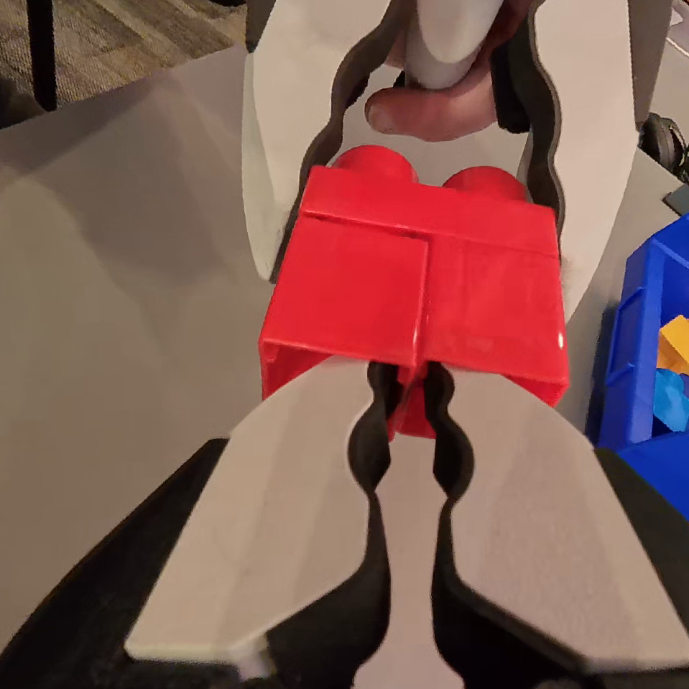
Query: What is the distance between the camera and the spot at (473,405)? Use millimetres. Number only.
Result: 101
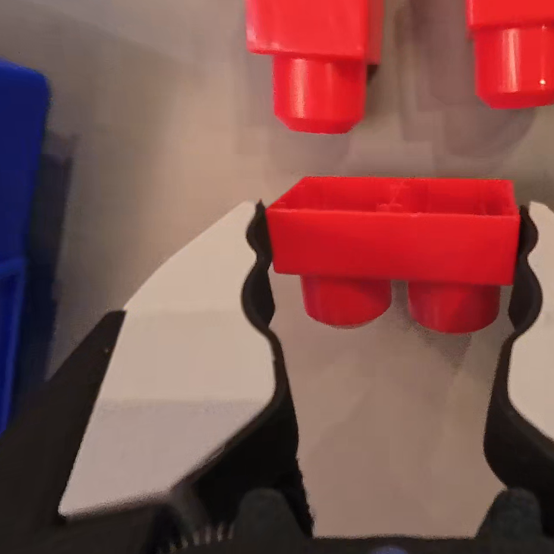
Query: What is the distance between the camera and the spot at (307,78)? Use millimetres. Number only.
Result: 128
